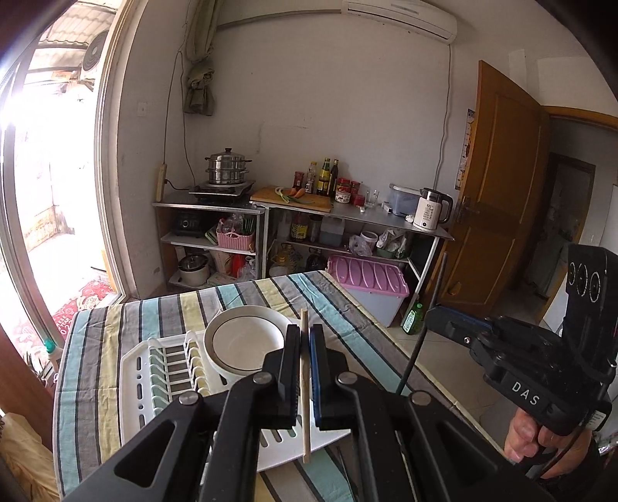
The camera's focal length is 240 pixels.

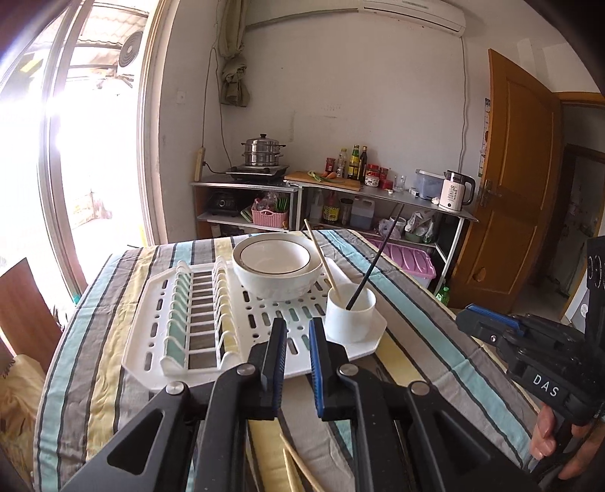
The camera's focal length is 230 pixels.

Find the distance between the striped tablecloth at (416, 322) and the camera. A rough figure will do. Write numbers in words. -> fifteen inches
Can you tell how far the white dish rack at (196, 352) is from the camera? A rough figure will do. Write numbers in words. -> eleven inches
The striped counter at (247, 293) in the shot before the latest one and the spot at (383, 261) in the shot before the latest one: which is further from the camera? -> the spot at (383, 261) in the shot before the latest one
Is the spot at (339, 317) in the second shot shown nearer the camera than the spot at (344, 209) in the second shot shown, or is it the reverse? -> the spot at (339, 317) in the second shot shown
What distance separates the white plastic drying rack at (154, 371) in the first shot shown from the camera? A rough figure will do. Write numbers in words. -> thirteen inches
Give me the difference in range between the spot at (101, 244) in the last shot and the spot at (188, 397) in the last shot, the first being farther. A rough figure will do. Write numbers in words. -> seventy inches
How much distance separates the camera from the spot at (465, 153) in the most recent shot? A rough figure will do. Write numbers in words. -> fifty inches
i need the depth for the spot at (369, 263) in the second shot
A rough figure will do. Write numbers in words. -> twenty-two inches
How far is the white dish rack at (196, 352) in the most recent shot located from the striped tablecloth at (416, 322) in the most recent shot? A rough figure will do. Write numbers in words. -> fourteen inches
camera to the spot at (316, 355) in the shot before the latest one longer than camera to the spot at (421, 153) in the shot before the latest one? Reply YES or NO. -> NO
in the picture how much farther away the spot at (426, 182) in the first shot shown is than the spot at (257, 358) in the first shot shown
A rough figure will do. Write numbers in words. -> forty-five inches
